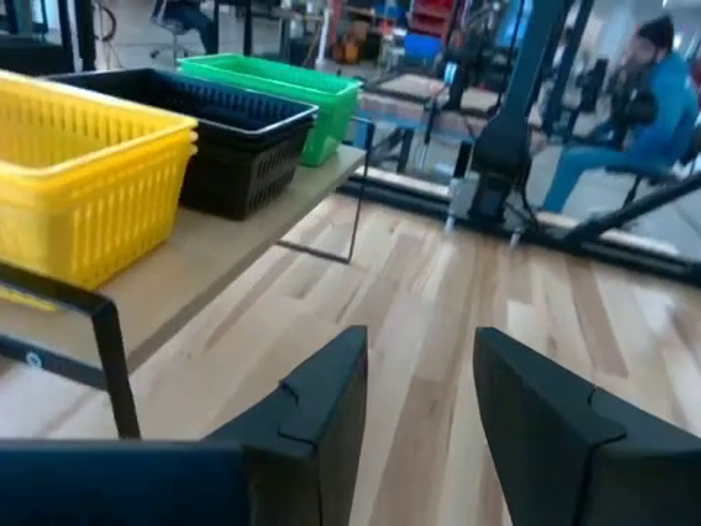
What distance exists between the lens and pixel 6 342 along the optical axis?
19.8cm

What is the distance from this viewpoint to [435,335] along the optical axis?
0.499 metres

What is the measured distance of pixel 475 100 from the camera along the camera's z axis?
1821mm

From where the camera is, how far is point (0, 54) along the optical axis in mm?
2533

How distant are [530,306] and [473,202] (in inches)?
9.61

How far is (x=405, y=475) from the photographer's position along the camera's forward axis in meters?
0.343

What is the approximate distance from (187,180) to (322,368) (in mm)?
271

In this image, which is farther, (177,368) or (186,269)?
(177,368)

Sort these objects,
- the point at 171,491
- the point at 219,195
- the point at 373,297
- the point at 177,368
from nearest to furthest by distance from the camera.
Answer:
the point at 171,491
the point at 219,195
the point at 177,368
the point at 373,297

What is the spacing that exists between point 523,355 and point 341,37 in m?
3.987

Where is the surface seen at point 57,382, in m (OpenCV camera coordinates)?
(-0.224, 0.092, 0.377)

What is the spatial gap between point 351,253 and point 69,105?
0.392 meters

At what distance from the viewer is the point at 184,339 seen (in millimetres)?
441

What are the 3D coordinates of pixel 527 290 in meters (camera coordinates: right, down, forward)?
(0.237, 0.036, 0.614)

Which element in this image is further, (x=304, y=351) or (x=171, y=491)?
(x=304, y=351)

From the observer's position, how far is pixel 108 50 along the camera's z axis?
3.482 m

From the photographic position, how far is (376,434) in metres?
0.374

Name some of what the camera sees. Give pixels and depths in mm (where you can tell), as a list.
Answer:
- shelf (208, 278): 267 mm
- seated person (640, 101)
